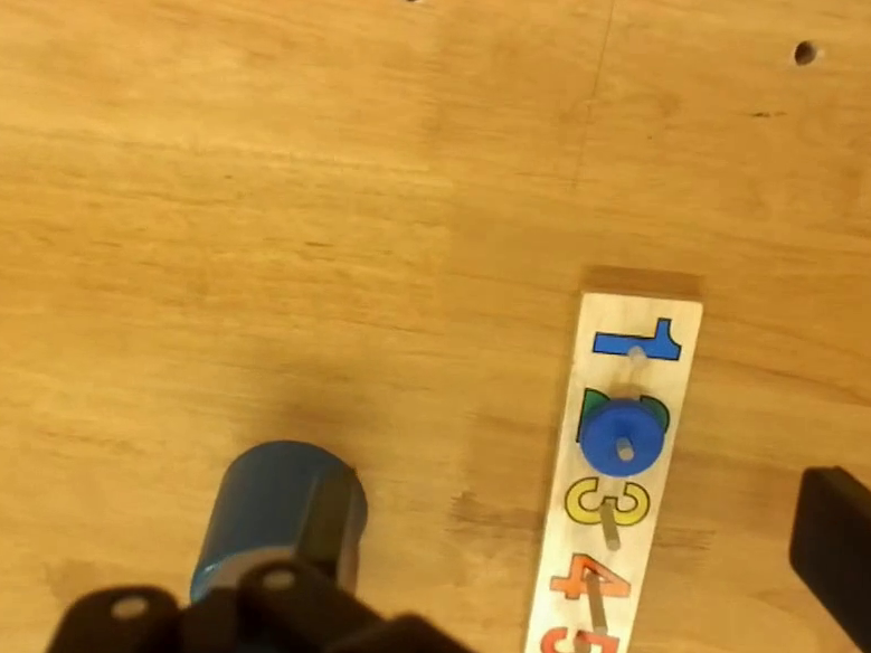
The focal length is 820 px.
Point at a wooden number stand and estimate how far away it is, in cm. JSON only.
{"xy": [635, 535], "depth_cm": 41.5}
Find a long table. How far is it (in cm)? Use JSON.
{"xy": [54, 314], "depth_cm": 39.2}
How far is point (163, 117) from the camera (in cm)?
35.4
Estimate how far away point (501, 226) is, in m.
0.362
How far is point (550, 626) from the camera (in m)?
0.440
